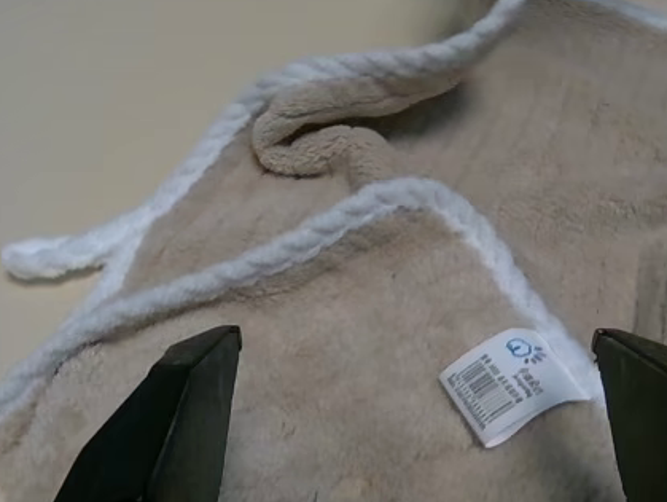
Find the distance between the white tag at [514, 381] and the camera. 15 cm
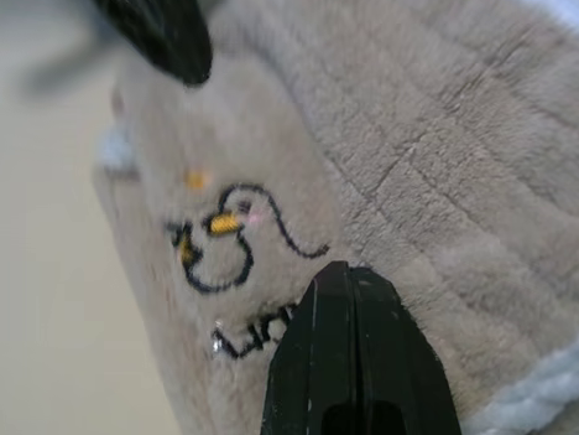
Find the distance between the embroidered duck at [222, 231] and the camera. 12 cm
